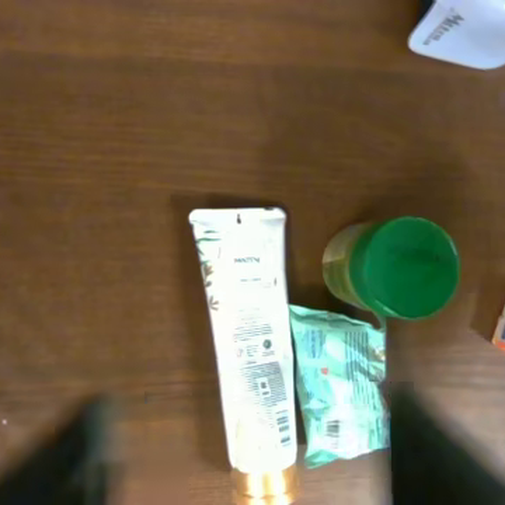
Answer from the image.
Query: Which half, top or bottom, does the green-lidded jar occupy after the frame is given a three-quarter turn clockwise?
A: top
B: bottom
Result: A
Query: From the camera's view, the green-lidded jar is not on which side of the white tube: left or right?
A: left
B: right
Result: A
